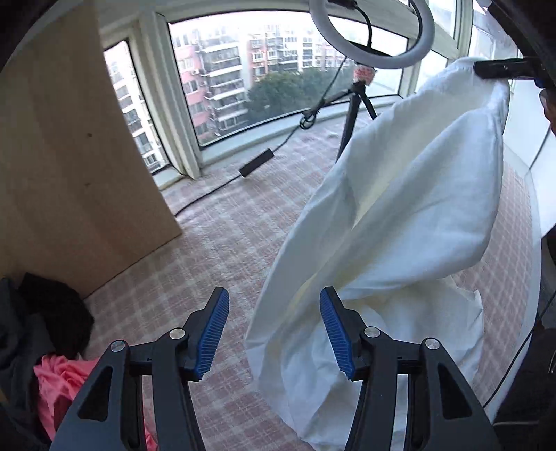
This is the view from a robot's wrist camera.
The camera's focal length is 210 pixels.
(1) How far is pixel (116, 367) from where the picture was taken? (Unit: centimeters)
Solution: 5
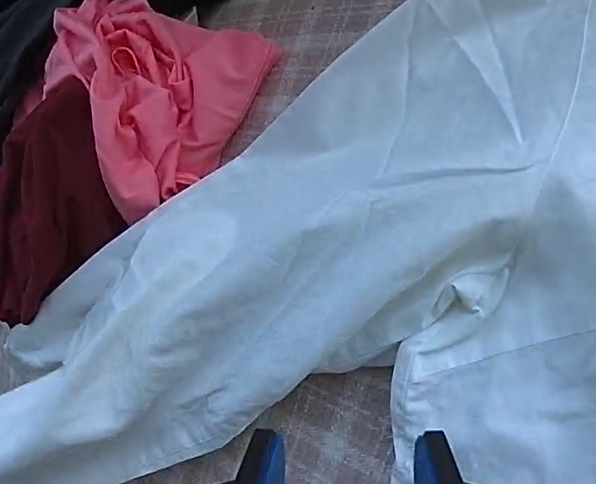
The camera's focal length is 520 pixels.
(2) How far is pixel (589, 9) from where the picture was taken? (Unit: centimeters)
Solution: 19
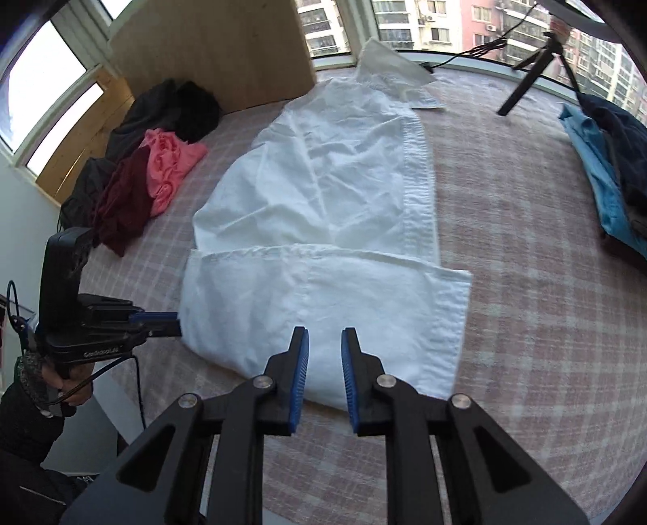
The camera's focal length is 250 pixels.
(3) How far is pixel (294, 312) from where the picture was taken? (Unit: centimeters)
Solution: 18
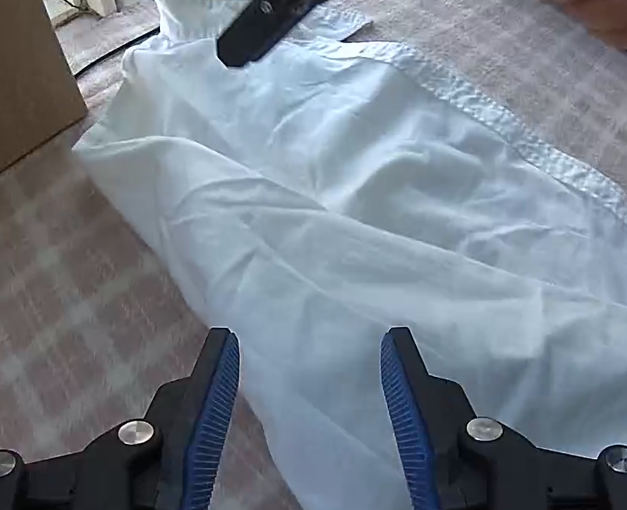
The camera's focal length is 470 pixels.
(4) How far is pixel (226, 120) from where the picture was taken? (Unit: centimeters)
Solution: 25
